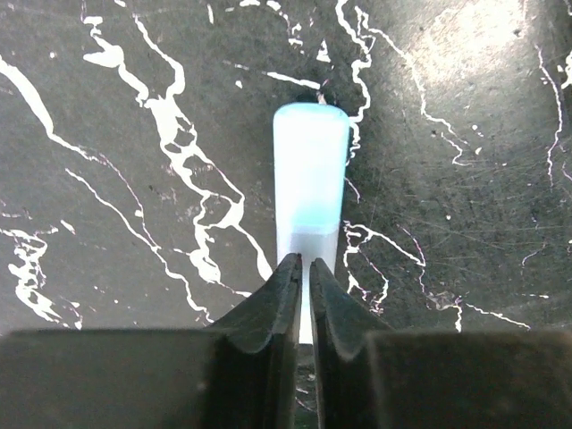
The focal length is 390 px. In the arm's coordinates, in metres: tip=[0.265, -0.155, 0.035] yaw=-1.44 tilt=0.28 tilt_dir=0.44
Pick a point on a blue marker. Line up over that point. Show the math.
Blue marker: pixel (310, 124)
Where the gripper would land: (308, 235)
Offset right in the image ≈ 0.002 m
Offset up in the image ≈ 0.056 m
Image right, in the arm's axes = (cos(yaw), sin(yaw)) = (cos(-1.44), sin(-1.44)) = (0.130, -0.991)
Image up, in the arm's axes = (-sin(yaw), cos(yaw)) = (0.991, 0.130)
Move = offset right · image right + offset up · image up = 0.002 · (0.130, -0.991) + 0.056 · (0.991, 0.130) = (0.056, 0.005) m
New position = tip + move = (0.265, -0.155) + (0.056, 0.005) = (0.321, -0.150) m
Distance to move = √(0.056² + 0.005²) = 0.056 m
Lined up to begin with (within 0.02 m)? 0.056 ≥ 0.02, so no
